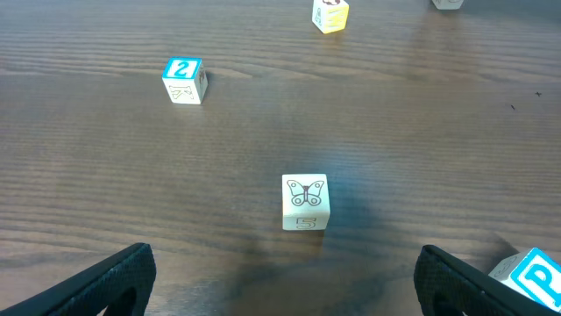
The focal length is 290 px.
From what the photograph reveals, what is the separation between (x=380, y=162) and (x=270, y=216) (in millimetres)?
102

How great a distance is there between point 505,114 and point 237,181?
0.256 meters

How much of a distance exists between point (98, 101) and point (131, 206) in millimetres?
129

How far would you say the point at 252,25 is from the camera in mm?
349

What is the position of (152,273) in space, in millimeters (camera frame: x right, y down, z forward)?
(-44, 39, 97)

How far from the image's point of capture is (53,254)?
195 mm

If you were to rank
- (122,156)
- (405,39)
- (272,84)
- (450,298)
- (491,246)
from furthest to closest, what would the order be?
(405,39)
(272,84)
(122,156)
(491,246)
(450,298)

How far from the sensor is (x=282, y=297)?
18.0 cm

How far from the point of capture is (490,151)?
24.3 cm

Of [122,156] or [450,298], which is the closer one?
[450,298]

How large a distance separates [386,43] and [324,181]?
0.224 metres

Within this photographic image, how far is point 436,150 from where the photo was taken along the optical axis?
24.4cm

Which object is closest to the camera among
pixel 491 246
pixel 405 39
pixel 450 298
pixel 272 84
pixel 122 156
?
pixel 450 298

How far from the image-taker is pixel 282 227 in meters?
0.205

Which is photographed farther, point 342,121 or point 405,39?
point 405,39

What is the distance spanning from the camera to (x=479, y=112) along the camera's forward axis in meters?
0.268

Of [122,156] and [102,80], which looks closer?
[122,156]

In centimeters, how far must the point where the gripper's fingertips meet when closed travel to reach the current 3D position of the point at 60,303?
5.8

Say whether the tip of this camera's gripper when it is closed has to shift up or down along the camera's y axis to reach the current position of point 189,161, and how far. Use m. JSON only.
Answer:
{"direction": "up", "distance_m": 0.031}

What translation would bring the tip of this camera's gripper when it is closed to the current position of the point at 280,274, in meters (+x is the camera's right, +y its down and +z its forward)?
(0.000, 0.043, 0.092)

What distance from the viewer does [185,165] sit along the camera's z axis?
9.26 inches

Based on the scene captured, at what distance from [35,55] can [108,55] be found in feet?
0.270

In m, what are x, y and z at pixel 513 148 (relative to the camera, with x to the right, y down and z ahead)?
(0.200, -0.009, 0.244)

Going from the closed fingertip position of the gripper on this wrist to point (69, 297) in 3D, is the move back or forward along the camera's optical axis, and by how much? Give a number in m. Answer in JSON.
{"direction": "back", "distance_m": 0.035}

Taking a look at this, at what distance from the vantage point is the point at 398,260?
192 mm

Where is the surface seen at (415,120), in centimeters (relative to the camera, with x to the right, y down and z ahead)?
(12.2, -3.5, 26.2)

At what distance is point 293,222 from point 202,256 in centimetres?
6.7
